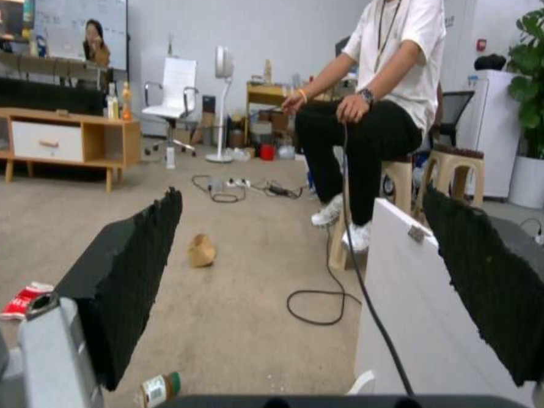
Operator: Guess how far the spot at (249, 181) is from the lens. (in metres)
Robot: 2.81
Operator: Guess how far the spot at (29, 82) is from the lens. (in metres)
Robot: 2.28
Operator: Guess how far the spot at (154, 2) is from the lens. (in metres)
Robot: 4.68
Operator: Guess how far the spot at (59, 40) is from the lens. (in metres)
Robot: 3.08
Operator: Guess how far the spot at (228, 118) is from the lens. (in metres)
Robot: 4.23
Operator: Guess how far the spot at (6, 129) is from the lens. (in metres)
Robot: 2.17
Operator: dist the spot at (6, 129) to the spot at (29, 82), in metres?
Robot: 0.31
